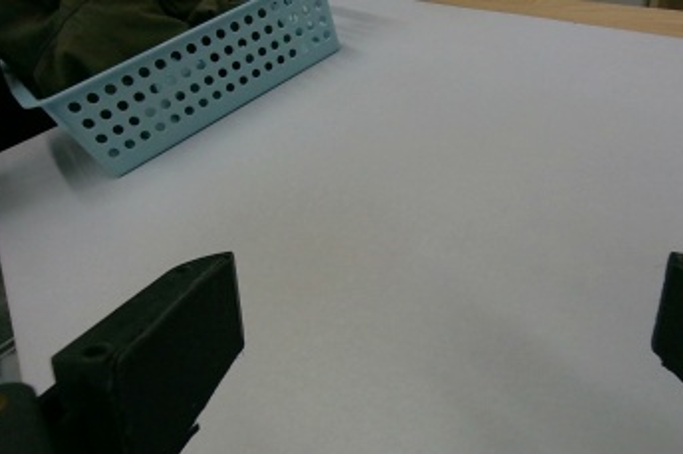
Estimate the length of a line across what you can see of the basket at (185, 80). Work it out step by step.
True size ≈ 26.7 cm
Edges: (54, 119), (336, 51)
Size in the image = sqrt((336 - 54)^2 + (119 - 51)^2) = 290 px
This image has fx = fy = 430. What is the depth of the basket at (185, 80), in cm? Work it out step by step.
Distance = focal length * true size / size in the image = 430 * 26.7 / 290 = 39.6 cm
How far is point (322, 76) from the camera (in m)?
0.446
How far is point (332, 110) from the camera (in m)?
0.390
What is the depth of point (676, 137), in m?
0.268
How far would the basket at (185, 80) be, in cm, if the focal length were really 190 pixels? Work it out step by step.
Distance = focal length * true size / size in the image = 190 * 26.7 / 290 = 17.5 cm
